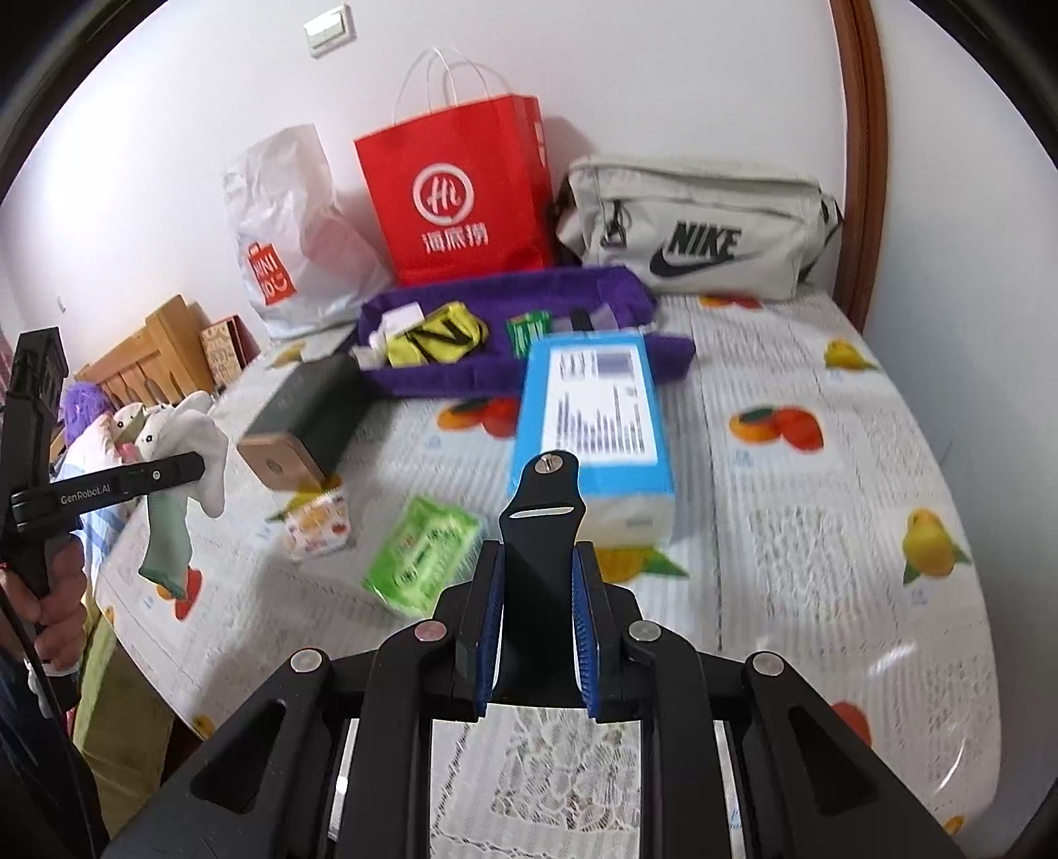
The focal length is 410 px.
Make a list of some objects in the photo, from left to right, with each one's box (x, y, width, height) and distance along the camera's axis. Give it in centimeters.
1. white plastic bag: [223, 125, 169, 215]; 46.2 cm
2. dark rectangular case: [237, 353, 138, 138]; 28.5 cm
3. small snack packet: [283, 486, 68, 74]; 28.4 cm
4. purple fabric basket: [355, 267, 340, 131]; 34.7 cm
5. red paper bag: [355, 94, 198, 191]; 43.7 cm
6. small snack packet: [363, 496, 119, 123]; 23.3 cm
7. yellow and black packet: [387, 301, 101, 66]; 42.5 cm
8. small snack packet: [506, 311, 45, 48]; 42.5 cm
9. blue and white box: [510, 332, 166, 215]; 25.5 cm
10. beige Nike bag: [557, 156, 284, 144]; 40.6 cm

